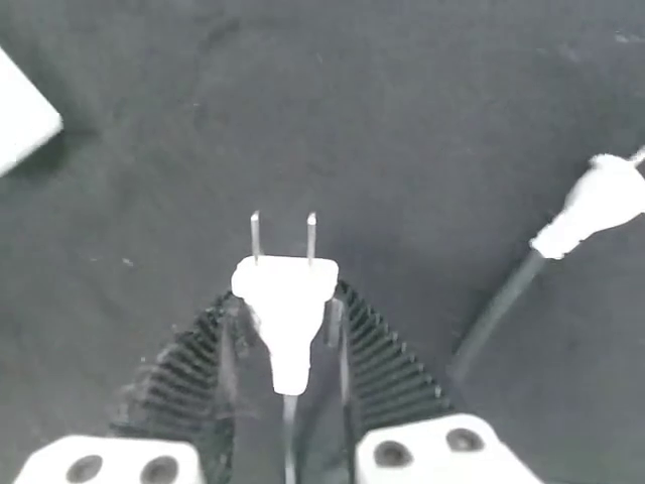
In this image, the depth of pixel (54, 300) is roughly 6 inches.
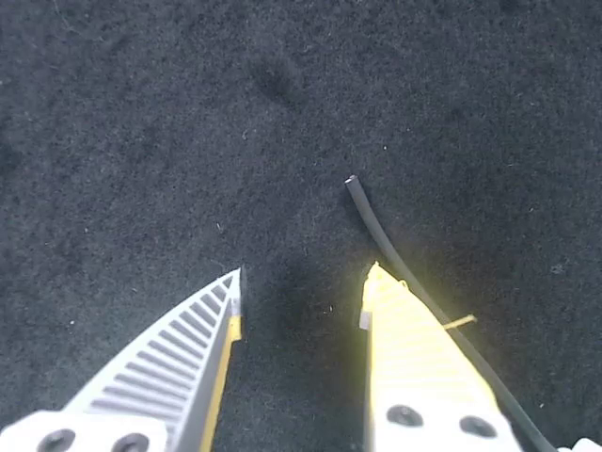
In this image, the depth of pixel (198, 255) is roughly 6 inches.
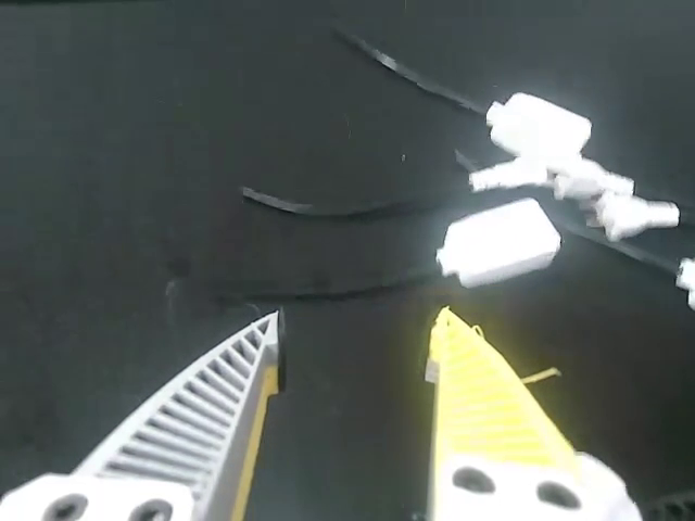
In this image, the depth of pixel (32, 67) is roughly 12 inches.
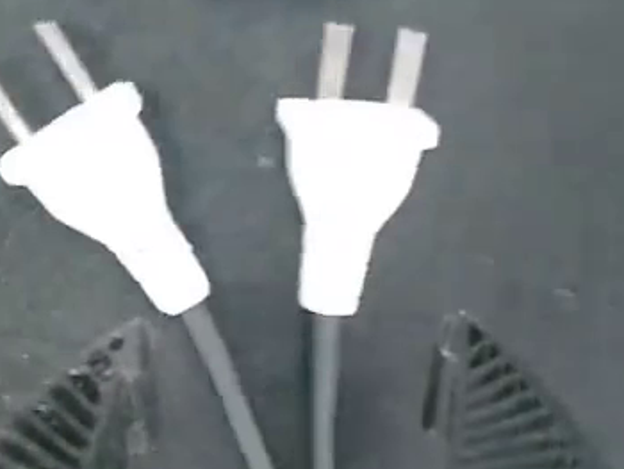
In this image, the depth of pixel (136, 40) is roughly 5 inches.
